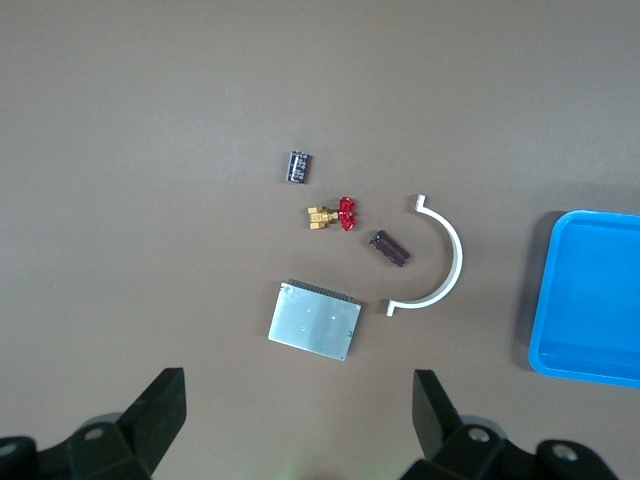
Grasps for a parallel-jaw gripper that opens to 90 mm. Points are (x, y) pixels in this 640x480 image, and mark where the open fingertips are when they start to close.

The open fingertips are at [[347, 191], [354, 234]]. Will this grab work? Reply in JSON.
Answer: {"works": true}

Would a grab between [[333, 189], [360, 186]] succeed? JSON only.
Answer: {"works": false, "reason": "misses"}

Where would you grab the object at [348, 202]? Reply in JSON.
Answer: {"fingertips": [[333, 214], [360, 212]]}

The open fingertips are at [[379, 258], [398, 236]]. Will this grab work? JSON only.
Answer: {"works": true}

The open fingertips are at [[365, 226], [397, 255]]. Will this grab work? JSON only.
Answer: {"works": false, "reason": "finger_hits_object"}

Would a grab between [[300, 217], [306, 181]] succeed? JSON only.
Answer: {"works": false, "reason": "finger_hits_object"}

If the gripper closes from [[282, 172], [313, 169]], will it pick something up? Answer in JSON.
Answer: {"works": true}

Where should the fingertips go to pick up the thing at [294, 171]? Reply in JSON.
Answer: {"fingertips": [[284, 165], [312, 170]]}

